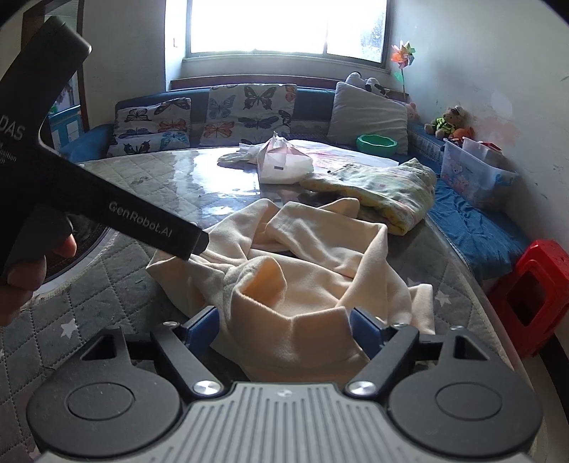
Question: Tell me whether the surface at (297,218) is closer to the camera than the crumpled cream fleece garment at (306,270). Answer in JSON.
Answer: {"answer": false}

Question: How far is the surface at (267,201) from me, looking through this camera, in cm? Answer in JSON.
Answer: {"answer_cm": 31.8}

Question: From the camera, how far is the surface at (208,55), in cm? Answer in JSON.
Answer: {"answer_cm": 205.5}

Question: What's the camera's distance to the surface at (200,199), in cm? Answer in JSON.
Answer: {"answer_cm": 38.9}

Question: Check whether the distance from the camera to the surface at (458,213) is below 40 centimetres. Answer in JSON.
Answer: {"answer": false}

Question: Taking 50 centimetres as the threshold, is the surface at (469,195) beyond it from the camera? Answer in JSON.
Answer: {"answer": true}

